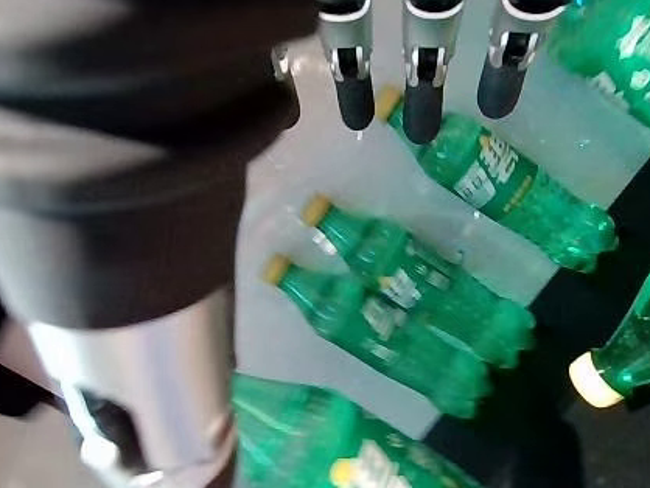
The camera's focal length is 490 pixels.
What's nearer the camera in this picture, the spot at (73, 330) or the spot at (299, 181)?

The spot at (73, 330)

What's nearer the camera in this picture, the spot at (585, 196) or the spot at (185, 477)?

The spot at (185, 477)

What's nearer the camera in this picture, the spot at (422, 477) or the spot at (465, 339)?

The spot at (422, 477)

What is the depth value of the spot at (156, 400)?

2.8 inches

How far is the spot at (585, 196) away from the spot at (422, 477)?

12.0 inches

